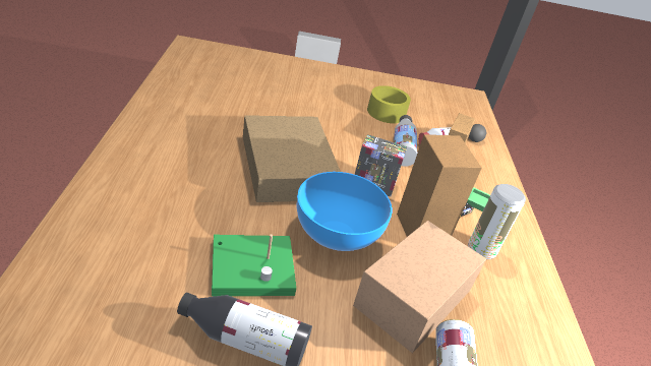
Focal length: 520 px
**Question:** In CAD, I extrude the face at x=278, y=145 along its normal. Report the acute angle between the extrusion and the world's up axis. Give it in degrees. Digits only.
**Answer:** 0

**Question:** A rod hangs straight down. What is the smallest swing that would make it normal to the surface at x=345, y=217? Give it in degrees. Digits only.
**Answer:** 33

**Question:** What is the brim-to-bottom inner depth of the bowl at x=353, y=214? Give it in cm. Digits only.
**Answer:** 7

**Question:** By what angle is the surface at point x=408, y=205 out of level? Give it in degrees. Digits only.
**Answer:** 90

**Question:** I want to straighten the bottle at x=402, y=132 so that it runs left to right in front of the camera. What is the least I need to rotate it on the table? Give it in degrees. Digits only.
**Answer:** 83

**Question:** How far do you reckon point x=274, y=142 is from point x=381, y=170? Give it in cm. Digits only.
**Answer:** 21

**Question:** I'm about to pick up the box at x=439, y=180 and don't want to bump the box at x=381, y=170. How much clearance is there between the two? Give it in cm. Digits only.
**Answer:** 5

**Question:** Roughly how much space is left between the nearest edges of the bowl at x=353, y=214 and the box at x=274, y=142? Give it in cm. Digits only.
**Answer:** 1

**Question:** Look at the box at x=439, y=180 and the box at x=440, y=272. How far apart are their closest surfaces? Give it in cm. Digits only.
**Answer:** 1

